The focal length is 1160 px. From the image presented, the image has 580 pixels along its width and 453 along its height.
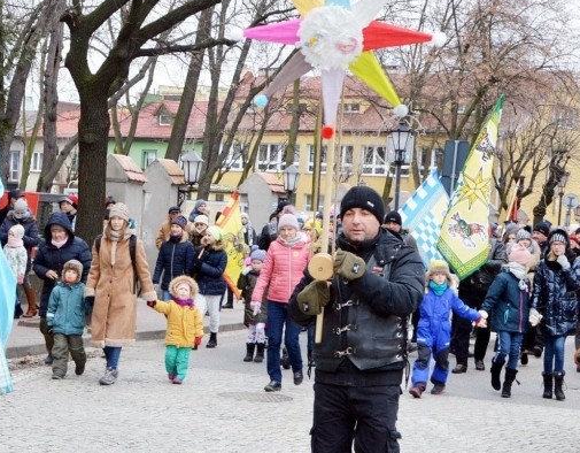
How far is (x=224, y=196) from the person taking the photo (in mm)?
49092

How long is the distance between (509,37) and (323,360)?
119 ft

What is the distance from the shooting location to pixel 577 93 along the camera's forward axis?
43.4 metres

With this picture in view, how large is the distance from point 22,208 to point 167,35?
13894 mm

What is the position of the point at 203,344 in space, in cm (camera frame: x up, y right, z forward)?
(-181, -132, 1783)

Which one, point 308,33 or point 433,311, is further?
point 433,311

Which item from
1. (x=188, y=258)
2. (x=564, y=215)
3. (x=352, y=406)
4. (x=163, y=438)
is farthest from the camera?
(x=564, y=215)

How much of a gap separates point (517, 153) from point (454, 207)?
4093 centimetres

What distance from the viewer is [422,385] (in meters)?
12.6

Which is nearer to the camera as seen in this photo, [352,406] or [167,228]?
[352,406]

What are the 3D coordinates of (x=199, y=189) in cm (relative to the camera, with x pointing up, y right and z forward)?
(109, -266, 3398)

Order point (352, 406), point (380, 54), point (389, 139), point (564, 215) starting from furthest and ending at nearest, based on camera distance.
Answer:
point (564, 215) → point (380, 54) → point (389, 139) → point (352, 406)

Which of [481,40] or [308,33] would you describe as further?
[481,40]

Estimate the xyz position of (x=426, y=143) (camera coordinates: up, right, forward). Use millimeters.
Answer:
(4237, 6943, 59708)

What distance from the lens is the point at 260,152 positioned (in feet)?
251

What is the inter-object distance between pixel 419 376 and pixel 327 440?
718cm

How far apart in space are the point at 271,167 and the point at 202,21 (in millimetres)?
44969

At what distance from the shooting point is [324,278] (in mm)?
5560

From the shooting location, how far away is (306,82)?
47768mm

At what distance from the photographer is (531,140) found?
48.2m

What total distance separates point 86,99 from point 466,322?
6.72 metres

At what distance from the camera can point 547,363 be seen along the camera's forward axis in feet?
44.4

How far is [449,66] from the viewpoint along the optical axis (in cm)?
4179
